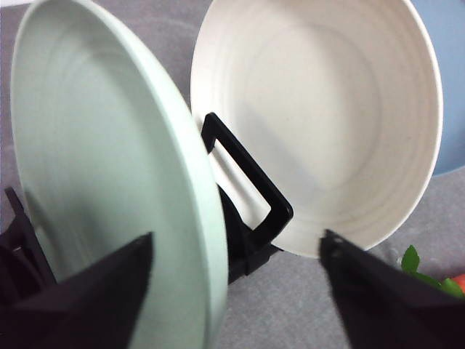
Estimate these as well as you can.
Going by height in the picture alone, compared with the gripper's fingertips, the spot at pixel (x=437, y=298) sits lower.
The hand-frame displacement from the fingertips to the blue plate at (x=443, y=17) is 18.5 centimeters right, 10.0 centimeters up and 21.3 centimeters forward.
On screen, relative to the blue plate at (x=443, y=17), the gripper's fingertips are lower.
